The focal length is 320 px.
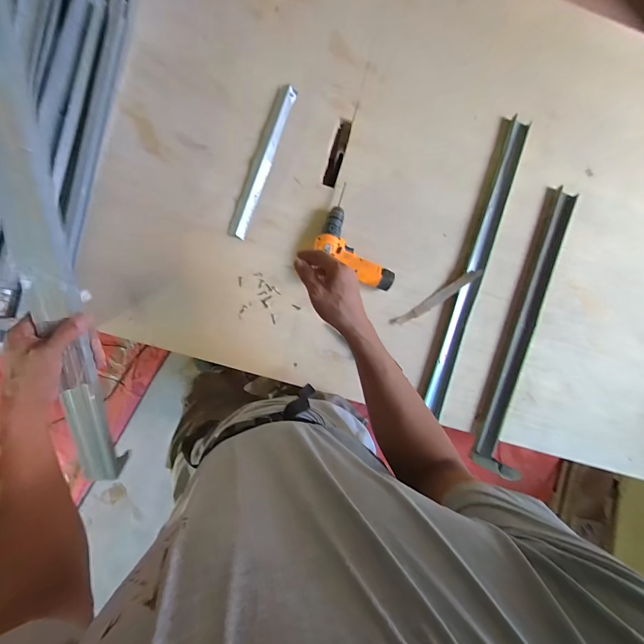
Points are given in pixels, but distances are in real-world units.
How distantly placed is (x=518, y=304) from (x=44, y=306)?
0.962 m

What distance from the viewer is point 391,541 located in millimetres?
255

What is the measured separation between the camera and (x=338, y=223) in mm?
752

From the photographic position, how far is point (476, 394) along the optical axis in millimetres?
801

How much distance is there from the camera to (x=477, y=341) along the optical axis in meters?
0.809

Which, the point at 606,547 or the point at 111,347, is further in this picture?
the point at 606,547

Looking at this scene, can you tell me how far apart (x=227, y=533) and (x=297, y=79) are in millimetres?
928

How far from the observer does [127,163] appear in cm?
70.9

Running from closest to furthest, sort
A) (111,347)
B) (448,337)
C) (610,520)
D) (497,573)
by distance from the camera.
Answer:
(497,573)
(448,337)
(111,347)
(610,520)

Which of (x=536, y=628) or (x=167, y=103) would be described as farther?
(x=167, y=103)

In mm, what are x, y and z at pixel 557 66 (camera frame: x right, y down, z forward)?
(615, -669, 858)

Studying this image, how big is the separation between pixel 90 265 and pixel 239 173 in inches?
15.53

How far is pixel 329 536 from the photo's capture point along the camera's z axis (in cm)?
25.9

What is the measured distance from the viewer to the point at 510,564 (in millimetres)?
241

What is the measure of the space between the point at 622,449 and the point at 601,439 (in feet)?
0.157

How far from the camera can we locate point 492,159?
846 millimetres

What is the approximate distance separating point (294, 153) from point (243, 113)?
0.482ft

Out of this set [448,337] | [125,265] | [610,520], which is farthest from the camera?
[610,520]

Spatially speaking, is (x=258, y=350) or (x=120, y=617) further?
(x=258, y=350)

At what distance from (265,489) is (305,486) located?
1.60 inches

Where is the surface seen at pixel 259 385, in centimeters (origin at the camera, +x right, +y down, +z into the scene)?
(-29.9, 30.0, 149.8)

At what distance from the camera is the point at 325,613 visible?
0.672 feet

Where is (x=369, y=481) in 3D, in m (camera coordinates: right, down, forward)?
(0.048, 0.163, 0.328)
